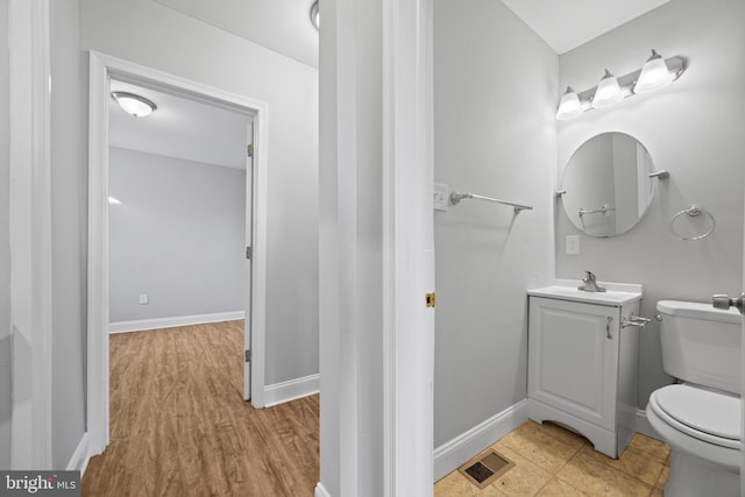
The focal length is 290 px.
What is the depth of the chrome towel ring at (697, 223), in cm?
149.9
